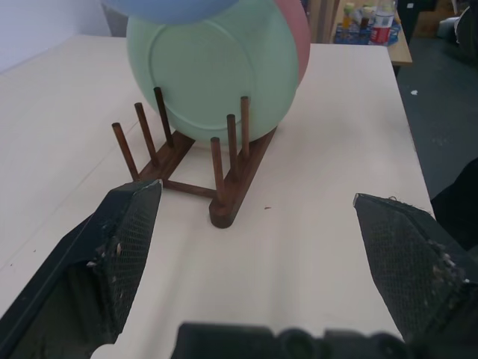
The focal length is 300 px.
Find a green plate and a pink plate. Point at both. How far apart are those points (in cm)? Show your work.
Green plate: at (225, 57), depth ~ 25.5 cm
Pink plate: at (294, 11), depth ~ 26.3 cm
Offset across the image ~ 7.7 cm
Depth offset = 26.3 - 25.5 = 0.8 cm
Total distance = sqrt(offset across the image**2 + depth offset**2) = sqrt(7.7**2 + 0.8**2) = 7.7 cm
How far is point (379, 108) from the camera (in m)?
0.40
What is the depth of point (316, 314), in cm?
20.5
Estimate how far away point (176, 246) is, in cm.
26.2
